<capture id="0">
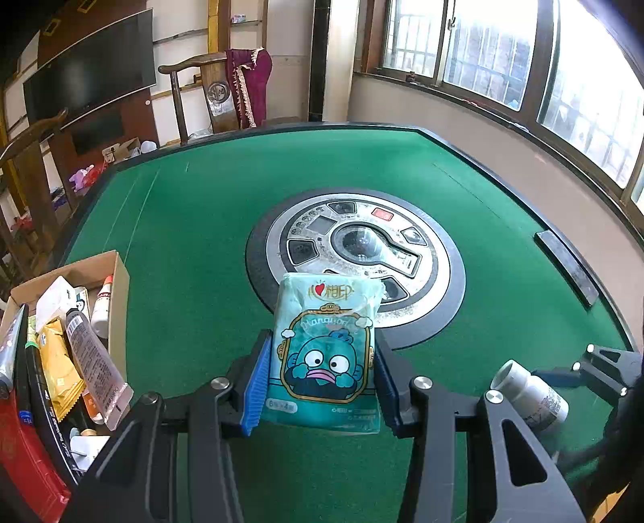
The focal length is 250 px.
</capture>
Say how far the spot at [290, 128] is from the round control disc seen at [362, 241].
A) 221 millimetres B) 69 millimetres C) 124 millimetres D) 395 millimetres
D
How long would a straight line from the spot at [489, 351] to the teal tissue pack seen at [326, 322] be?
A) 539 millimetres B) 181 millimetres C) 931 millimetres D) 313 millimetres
B
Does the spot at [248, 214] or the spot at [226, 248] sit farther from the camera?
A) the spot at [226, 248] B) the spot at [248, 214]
B
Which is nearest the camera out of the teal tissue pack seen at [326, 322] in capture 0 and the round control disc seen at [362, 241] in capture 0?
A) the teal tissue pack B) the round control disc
A
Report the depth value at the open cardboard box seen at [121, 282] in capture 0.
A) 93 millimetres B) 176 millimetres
B
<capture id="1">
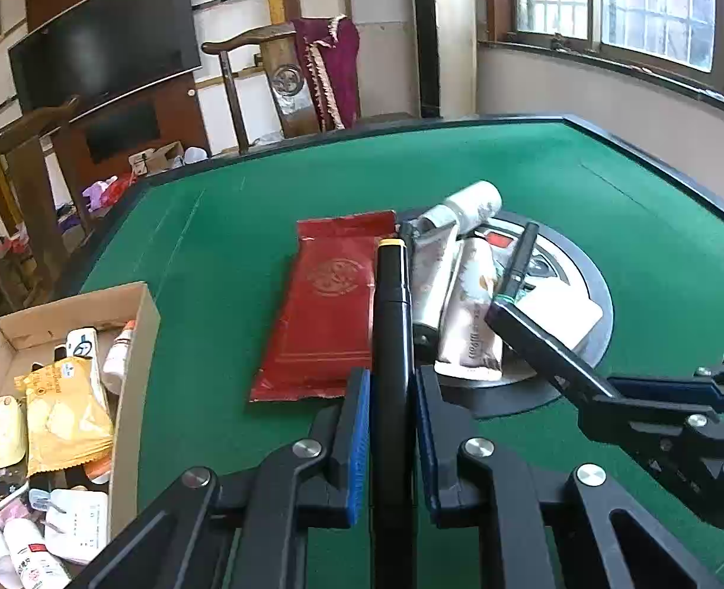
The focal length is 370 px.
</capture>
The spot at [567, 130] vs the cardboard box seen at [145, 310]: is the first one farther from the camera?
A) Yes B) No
A
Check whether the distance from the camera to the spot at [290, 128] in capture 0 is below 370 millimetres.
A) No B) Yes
A
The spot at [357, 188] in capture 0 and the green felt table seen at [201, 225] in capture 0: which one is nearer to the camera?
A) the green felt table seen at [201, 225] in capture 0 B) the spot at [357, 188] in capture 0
A
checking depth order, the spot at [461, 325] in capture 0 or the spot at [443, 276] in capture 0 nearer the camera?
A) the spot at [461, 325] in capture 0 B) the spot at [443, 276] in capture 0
A
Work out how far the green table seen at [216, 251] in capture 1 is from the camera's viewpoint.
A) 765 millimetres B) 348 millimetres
B
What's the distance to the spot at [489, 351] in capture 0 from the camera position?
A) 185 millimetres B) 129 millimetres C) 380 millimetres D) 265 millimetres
A
